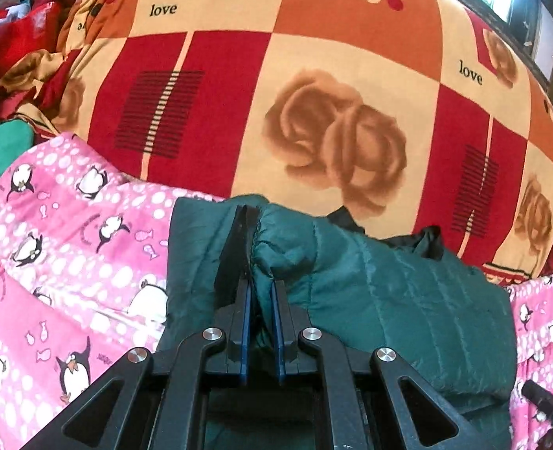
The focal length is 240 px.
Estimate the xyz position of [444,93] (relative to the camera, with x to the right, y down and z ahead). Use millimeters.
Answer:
(259, -199, 263)

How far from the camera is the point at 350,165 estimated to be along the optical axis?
0.986ft

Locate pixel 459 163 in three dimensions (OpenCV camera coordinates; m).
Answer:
(0.287, -0.096, 0.291)

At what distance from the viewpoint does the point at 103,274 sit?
7.03 inches

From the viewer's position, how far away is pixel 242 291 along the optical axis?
0.100m

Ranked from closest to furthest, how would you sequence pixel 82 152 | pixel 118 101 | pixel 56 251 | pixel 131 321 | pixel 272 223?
pixel 272 223
pixel 131 321
pixel 56 251
pixel 82 152
pixel 118 101

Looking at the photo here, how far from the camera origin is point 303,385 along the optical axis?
0.066 m

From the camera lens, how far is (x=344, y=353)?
0.220 ft

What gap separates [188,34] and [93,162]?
0.811 ft

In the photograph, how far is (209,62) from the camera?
0.286 metres

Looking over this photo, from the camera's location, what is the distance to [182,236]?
0.185m

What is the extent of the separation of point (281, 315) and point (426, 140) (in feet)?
1.093

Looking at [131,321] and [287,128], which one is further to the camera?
[287,128]

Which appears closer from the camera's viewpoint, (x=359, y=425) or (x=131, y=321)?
(x=359, y=425)

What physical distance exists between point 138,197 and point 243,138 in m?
0.154

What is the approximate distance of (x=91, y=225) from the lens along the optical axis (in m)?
0.224

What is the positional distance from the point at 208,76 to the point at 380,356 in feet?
1.185

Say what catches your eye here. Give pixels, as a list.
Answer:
- pink penguin blanket (46, 256)
- dark green quilted jacket (400, 288)
